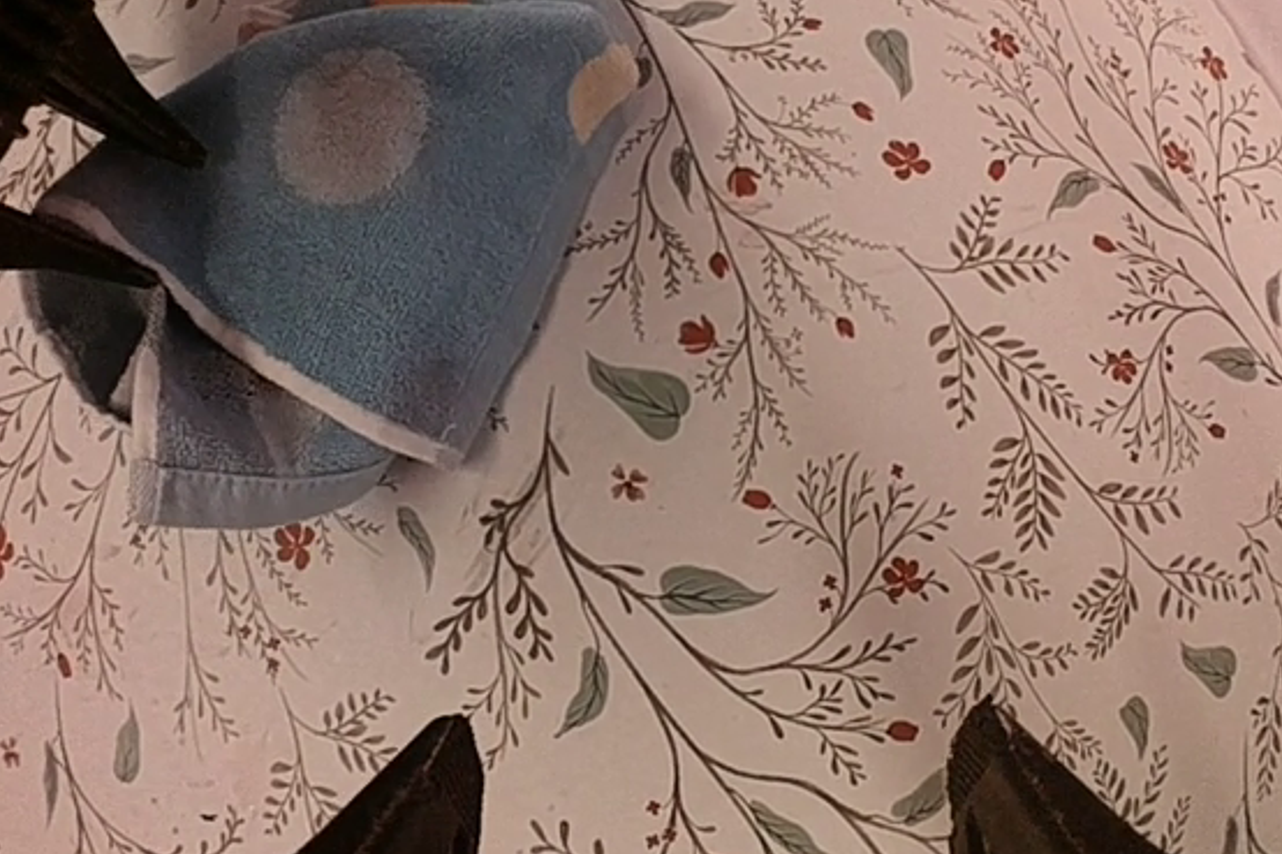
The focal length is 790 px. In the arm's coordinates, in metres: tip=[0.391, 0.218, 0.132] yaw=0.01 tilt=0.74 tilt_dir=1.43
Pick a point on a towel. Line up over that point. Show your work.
Towel: pixel (413, 137)
Spot straight below the gripper: (656, 662)
Error right in the picture ≈ -0.069 m
Error up in the picture ≈ 0.137 m
Picture right, in the arm's axes = (cos(yaw), sin(yaw)) = (cos(0.01), sin(0.01)) = (1.000, 0.010)
Picture up, in the arm's axes = (-sin(yaw), cos(yaw)) = (-0.010, 1.000)
Move = error right · picture right + error up · picture up = -0.069 · (1.000, 0.010) + 0.137 · (-0.010, 1.000) = (-0.070, 0.136) m
New position = tip + move = (0.391, 0.218) + (-0.070, 0.136) = (0.321, 0.354) m
Length of the move = √((-0.070)² + 0.136²) = 0.153 m
Lined up before the move (within 0.02 m)? 0.153 ≥ 0.02, so no
